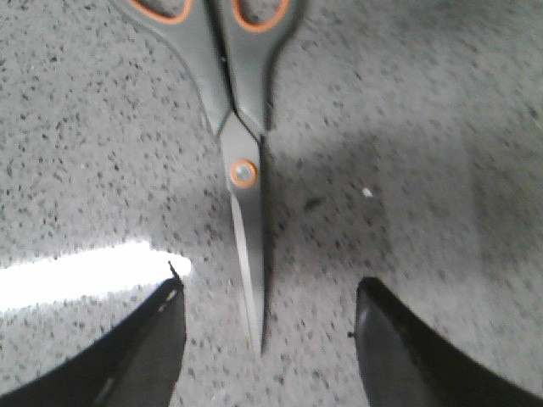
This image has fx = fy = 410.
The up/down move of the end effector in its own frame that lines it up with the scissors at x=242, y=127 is 3.8 cm up.
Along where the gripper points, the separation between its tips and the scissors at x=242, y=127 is 6.7 cm.
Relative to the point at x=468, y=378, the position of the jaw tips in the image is higher.
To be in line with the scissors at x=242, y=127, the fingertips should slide 1.3 cm left.
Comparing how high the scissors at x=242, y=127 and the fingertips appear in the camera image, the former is higher.
